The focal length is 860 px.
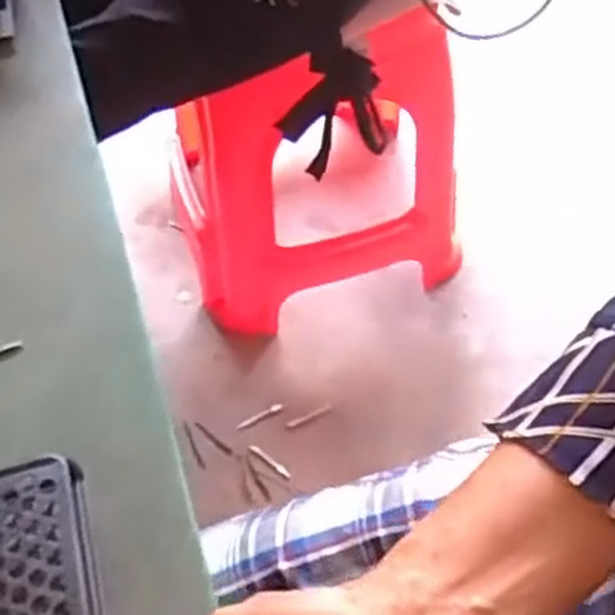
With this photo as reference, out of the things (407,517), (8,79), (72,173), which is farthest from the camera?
(8,79)

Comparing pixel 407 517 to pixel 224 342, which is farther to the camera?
pixel 224 342

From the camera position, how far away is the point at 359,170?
1431 mm

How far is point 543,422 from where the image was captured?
353 millimetres

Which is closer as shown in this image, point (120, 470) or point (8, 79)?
point (120, 470)

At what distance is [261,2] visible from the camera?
81.5cm

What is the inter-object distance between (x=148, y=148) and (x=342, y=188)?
0.34 meters

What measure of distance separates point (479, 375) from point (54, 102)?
2.318ft

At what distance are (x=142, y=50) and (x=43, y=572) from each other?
60.9cm

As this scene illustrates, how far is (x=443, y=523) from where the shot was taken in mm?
332

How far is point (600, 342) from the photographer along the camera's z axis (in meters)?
0.36

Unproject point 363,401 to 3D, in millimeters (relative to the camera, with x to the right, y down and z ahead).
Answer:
(74, 125, 1183)

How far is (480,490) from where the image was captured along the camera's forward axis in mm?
336

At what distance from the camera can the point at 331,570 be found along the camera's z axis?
0.50 m

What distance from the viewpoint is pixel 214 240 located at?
46.90 inches

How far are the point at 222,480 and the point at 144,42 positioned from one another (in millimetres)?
590

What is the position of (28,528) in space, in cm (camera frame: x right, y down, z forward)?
(-13.3, 10.4, 41.6)

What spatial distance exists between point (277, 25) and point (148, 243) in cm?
61.1

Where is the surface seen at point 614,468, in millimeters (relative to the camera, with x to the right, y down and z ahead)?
(115, 59, 337)

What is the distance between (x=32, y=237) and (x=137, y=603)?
0.26m

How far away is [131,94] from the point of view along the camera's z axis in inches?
35.44

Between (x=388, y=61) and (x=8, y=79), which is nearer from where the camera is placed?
(x=8, y=79)

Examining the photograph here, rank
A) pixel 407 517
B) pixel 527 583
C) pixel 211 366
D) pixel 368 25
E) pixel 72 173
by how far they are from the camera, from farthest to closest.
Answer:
pixel 211 366, pixel 368 25, pixel 72 173, pixel 407 517, pixel 527 583
